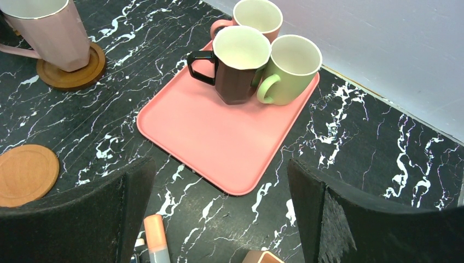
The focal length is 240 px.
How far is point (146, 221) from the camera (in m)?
0.313
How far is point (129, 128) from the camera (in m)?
0.384
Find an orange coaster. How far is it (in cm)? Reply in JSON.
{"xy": [29, 164], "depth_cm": 33.7}
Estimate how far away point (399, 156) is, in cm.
42.1
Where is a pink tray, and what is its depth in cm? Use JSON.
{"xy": [224, 138], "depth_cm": 39.4}
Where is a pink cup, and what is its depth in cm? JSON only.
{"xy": [45, 20], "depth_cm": 30.5}
